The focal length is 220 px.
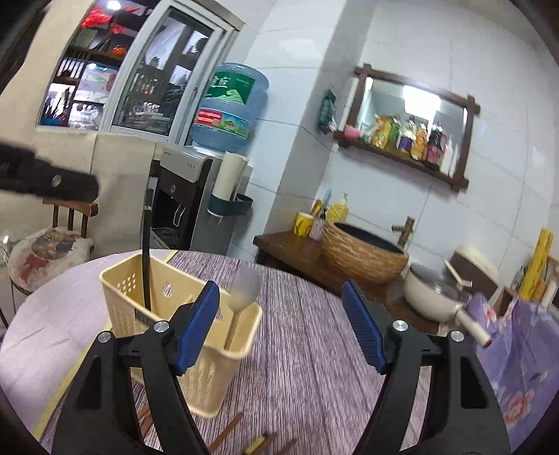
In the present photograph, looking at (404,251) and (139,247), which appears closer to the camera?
(404,251)

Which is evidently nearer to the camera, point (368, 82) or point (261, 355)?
point (261, 355)

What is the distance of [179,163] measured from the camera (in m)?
0.75

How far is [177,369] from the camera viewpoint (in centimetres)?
5.6

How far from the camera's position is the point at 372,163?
40.62 inches

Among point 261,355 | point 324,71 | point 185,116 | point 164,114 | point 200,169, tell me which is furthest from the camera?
point 185,116

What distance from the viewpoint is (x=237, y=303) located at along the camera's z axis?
0.18 m

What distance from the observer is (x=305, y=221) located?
41.73 inches

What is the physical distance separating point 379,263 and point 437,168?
0.57 metres

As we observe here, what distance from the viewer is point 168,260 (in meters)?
0.45

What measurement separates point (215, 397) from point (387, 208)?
1.08 metres

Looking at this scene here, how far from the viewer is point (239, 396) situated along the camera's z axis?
214 millimetres

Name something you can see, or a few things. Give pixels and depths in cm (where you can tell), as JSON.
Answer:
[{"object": "spoon", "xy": [244, 290]}, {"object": "black-handled utensil", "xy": [146, 265], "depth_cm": 18.9}, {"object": "counter", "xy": [307, 336], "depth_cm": 38.2}]

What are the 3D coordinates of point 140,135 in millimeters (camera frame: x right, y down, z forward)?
(-623, -407, 756)

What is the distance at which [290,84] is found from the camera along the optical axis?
2.643ft

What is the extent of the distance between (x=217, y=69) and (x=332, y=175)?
2.644 feet

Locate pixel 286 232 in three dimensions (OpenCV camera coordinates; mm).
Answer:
(32, 31, 1052)

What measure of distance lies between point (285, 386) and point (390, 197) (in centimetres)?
100.7
